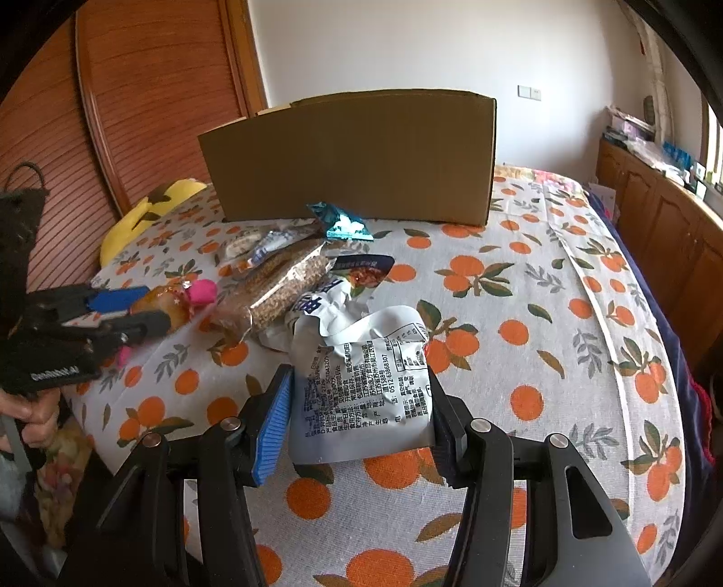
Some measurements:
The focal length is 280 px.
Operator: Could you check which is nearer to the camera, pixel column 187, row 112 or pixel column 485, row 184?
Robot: Pixel column 485, row 184.
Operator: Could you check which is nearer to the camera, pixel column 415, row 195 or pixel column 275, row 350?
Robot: Pixel column 275, row 350.
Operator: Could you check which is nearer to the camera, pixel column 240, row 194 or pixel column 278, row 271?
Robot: Pixel column 278, row 271.
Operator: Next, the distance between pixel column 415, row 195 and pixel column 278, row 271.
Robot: Approx. 144 mm.
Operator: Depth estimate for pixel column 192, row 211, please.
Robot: Approx. 393 mm.
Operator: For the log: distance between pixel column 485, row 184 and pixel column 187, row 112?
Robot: Approx. 1044 mm.
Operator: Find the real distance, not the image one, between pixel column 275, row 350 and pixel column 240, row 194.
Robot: Approx. 211 mm.
